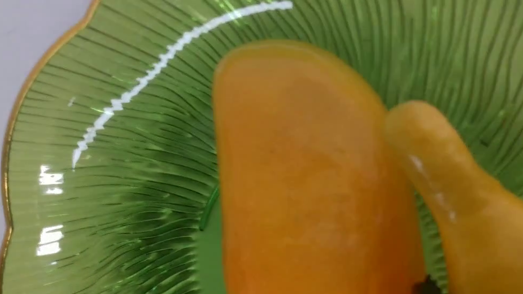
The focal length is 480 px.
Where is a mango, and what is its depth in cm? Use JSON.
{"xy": [311, 214], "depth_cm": 13.5}
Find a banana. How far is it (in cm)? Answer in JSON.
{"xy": [505, 268], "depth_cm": 10.0}
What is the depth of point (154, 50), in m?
0.183
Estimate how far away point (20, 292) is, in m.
0.206
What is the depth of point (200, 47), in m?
0.182
